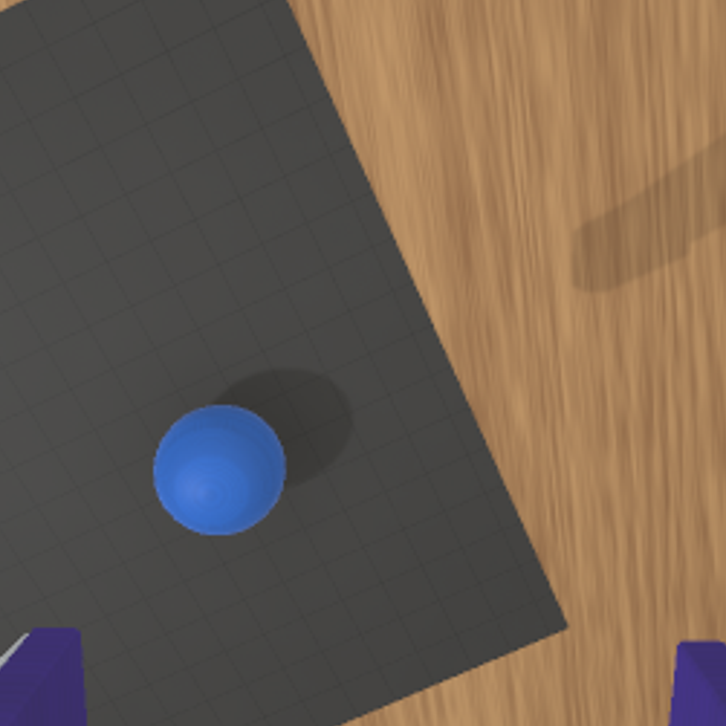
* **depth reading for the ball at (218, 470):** 22.7 cm
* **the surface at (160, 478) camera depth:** 23.5 cm
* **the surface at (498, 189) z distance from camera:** 25.1 cm
